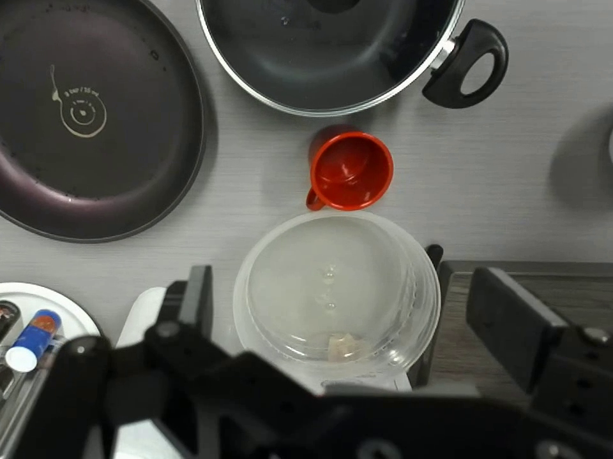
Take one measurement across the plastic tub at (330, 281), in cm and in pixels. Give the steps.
Real size ≈ 27.5 cm
Edges: (232, 299), (440, 301)
Apparent size = √((440 - 232)² + (301 - 299)²) = 208 px
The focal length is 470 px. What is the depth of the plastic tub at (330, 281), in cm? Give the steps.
Depth = focal length × real size / apparent size = 470 × 27.5 / 208 = 62.1 cm
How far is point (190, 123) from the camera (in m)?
0.573
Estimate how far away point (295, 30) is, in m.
0.533
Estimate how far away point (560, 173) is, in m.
0.598
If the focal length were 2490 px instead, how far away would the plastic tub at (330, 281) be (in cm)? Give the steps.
Depth = focal length × real size / apparent size = 2490 × 27.5 / 208 = 329.2 cm
